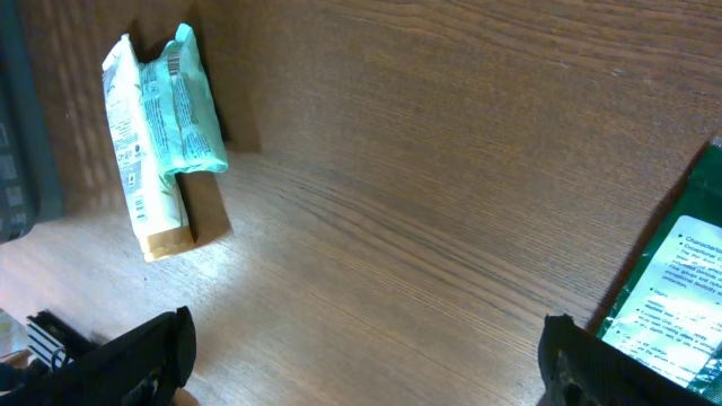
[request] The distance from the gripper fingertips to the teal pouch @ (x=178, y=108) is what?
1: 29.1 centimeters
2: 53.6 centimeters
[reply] 1
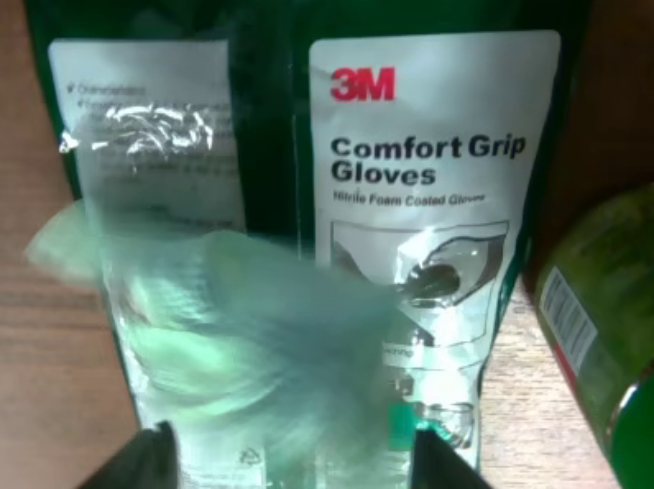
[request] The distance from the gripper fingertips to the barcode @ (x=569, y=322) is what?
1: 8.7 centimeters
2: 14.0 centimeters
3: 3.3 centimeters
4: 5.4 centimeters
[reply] 1
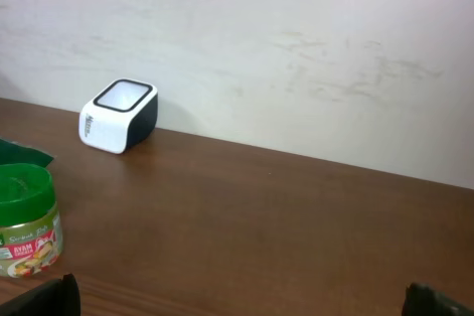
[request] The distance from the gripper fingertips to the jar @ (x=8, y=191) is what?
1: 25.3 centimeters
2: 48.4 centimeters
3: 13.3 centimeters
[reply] 1
